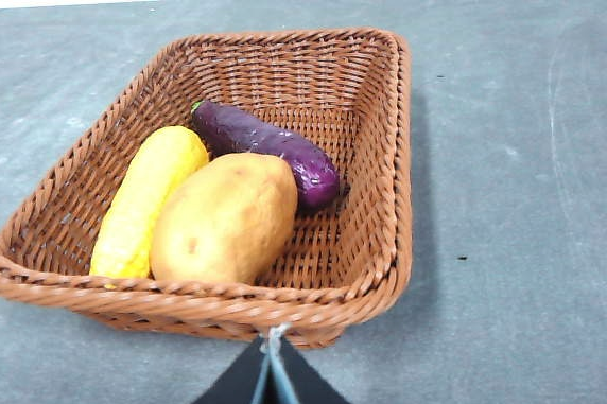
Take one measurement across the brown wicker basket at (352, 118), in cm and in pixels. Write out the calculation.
True span: about 19.1 cm
Edge pixels: (37, 187), (410, 187)
Span in the image = 410 - 37 = 373 px
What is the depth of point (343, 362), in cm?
23.3
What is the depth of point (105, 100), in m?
0.463
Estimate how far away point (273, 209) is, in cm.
23.3
